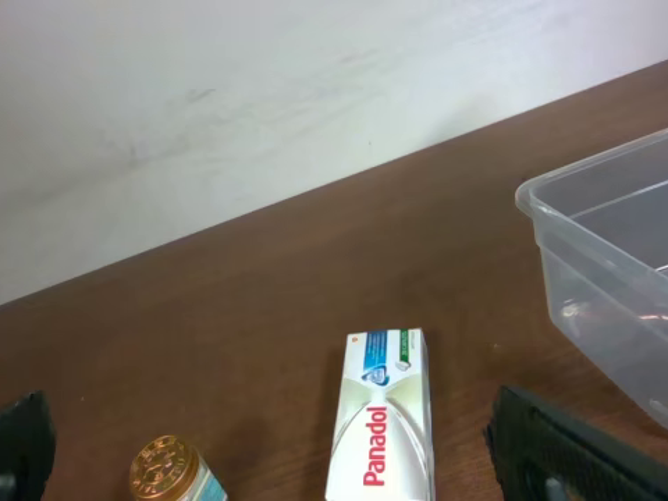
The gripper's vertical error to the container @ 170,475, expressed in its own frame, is 13.1 centimeters down.
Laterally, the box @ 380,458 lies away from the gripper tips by 5.6 centimeters to the right.
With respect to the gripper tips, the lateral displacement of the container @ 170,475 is 5.2 centimeters to the left.
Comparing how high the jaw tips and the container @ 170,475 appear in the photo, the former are higher.
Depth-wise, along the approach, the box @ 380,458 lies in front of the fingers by 9.2 centimeters.
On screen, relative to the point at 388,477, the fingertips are higher.
